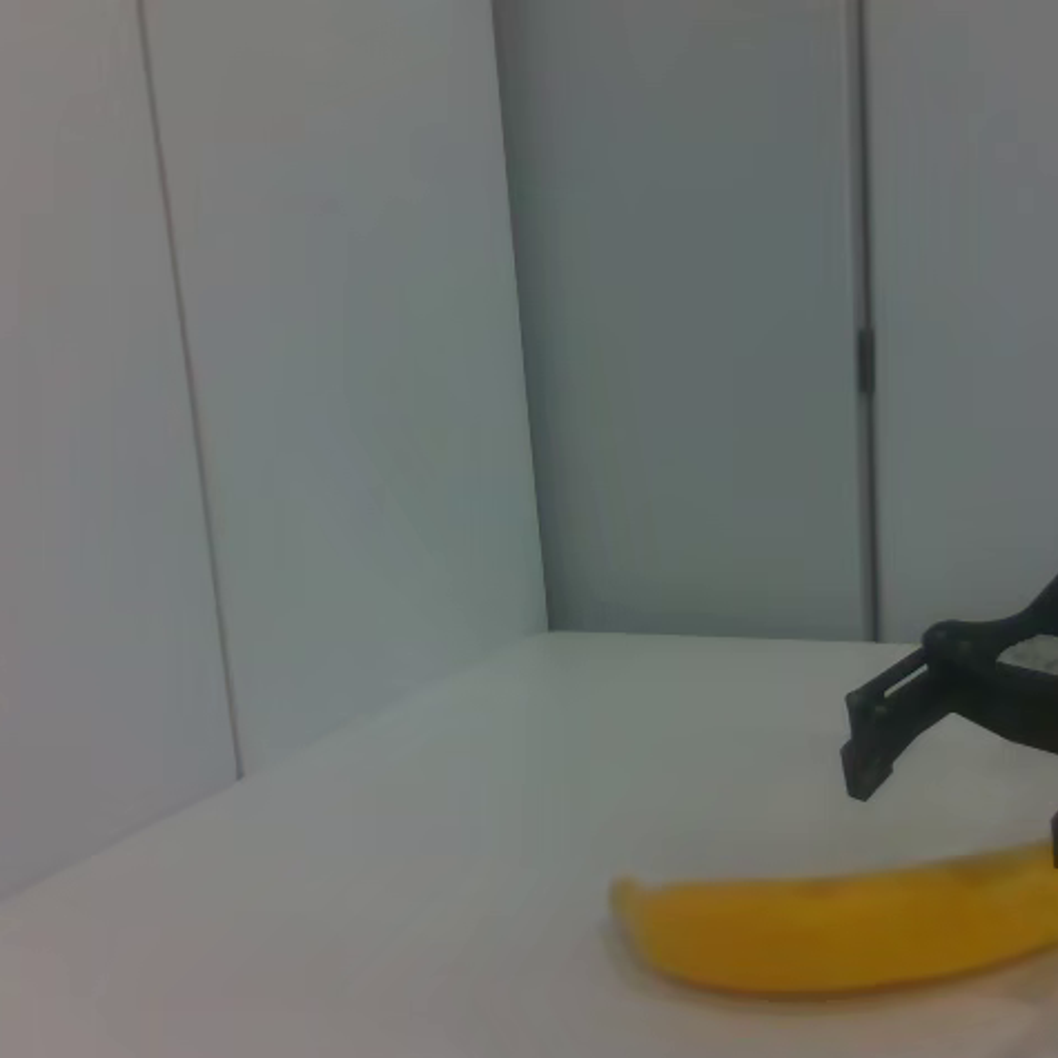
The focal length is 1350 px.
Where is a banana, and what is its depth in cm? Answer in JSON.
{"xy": [849, 932], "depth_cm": 47.4}
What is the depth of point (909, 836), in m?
0.614
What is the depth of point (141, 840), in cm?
70.0
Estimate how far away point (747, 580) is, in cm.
99.8
